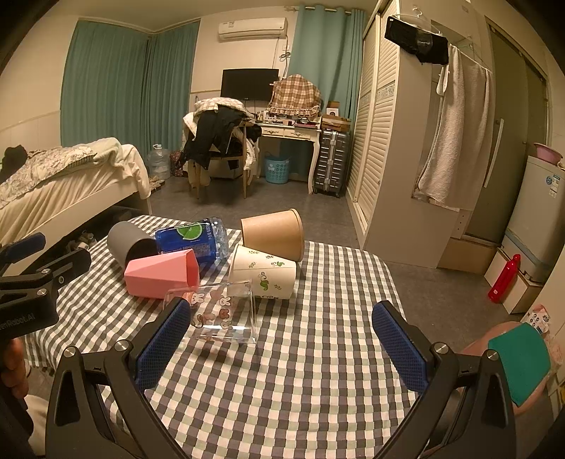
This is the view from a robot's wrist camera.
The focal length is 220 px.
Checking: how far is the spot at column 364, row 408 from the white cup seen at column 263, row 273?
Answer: Approximately 19.0 centimeters
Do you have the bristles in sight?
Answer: No
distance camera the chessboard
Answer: I can't find the chessboard in this picture.
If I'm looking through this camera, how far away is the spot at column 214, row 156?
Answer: Approximately 169.8 centimeters
